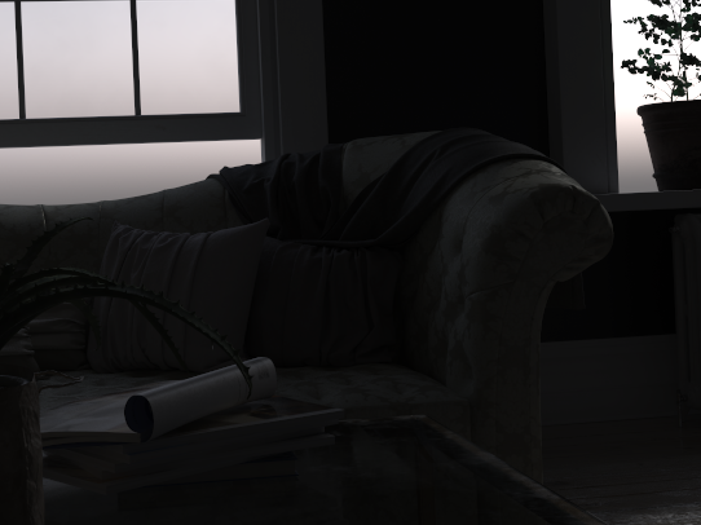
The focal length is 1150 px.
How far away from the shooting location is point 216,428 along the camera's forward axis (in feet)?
4.65

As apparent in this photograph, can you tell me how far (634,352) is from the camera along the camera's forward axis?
4757 millimetres

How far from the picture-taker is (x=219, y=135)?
432 cm

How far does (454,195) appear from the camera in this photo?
10.7 ft

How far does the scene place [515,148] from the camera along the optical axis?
10.8ft

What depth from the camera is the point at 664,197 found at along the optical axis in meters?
4.46

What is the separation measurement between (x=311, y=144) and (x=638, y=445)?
1.62 metres

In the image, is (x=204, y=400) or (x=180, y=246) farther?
(x=180, y=246)

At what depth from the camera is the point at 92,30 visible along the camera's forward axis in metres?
4.22

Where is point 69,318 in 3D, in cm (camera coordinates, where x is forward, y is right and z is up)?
(343, -85, -17)

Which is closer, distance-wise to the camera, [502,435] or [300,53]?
[502,435]

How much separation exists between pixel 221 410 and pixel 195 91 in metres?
2.93

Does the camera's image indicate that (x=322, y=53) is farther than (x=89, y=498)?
Yes

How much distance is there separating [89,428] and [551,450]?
10.1 feet

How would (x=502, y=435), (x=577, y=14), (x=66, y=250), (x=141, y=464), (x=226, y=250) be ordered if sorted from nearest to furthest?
(x=141, y=464) → (x=502, y=435) → (x=226, y=250) → (x=66, y=250) → (x=577, y=14)

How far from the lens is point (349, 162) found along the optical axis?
367 cm

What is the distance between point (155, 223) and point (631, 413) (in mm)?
2180

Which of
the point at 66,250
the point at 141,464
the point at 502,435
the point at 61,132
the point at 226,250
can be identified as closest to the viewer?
the point at 141,464

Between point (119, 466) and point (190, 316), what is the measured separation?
1.07 ft

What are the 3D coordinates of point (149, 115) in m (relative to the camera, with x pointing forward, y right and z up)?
(4.26, -0.76, 0.55)

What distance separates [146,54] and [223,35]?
302mm

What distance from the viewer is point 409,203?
3.43 metres

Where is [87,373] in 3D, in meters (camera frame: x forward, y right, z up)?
(3.35, -0.77, -0.33)
